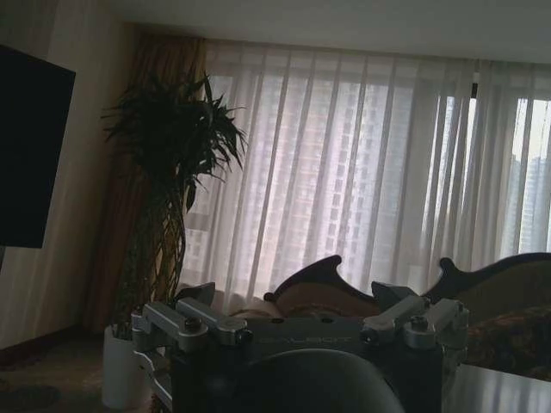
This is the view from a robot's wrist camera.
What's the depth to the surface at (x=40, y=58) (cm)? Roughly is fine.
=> 183 cm
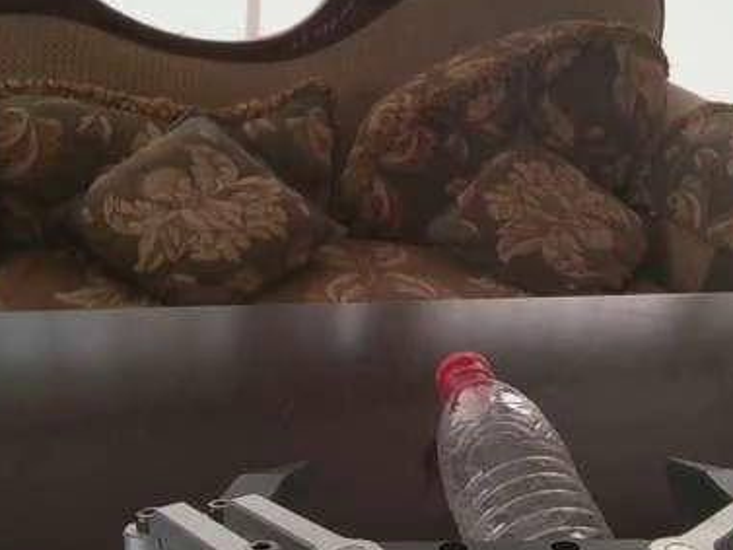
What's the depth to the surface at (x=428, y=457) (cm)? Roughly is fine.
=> 43 cm
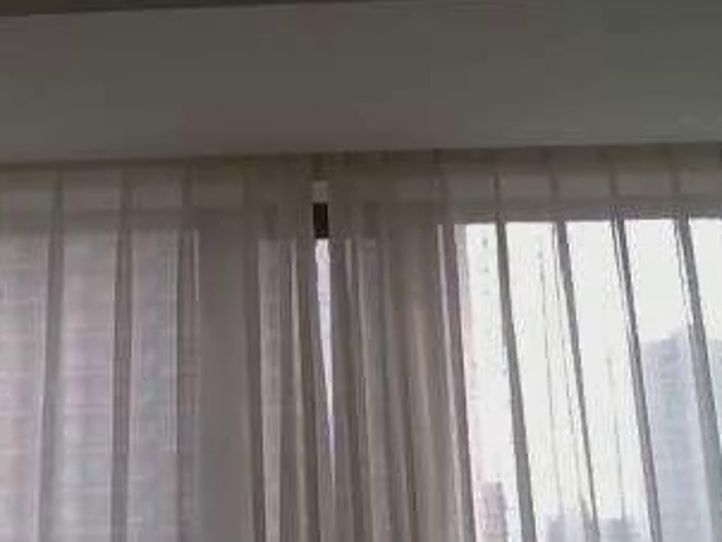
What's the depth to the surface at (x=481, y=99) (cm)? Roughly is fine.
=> 242 cm
